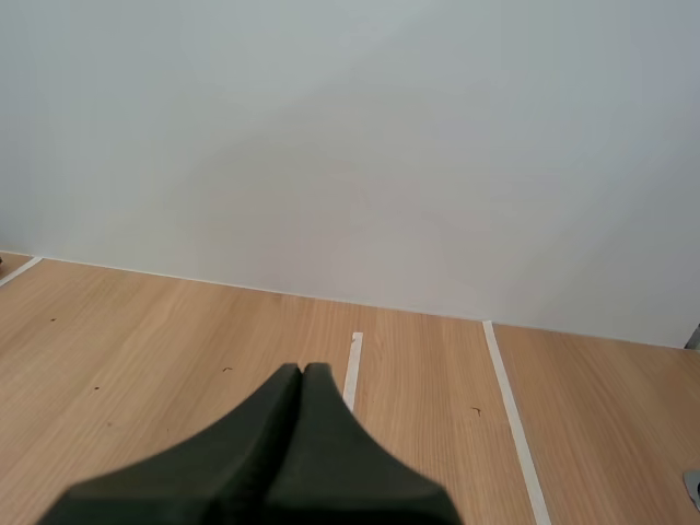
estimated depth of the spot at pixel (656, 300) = 51 cm
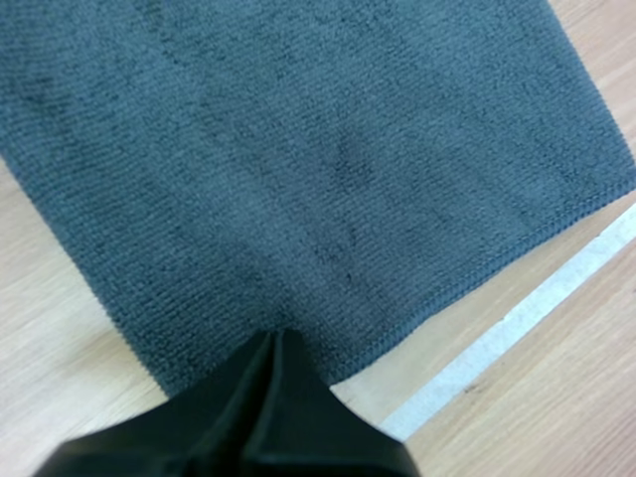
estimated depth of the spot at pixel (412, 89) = 13 cm
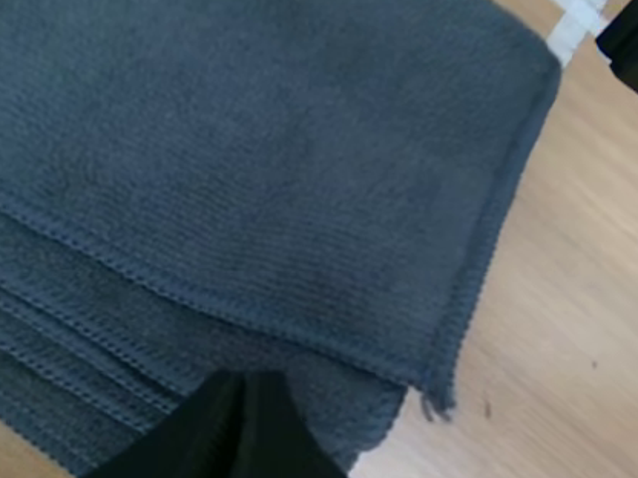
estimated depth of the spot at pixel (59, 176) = 15 cm
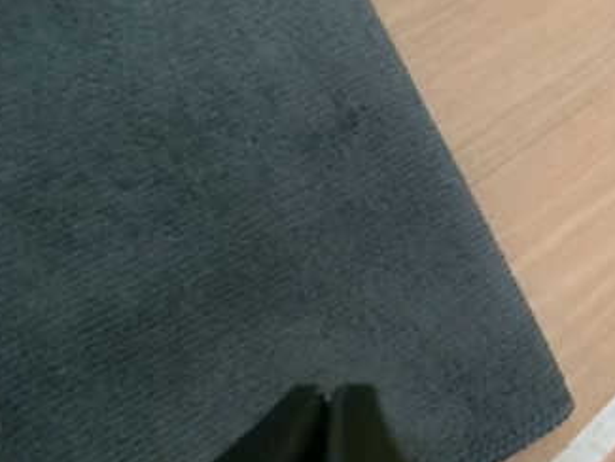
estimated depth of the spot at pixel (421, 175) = 20 cm
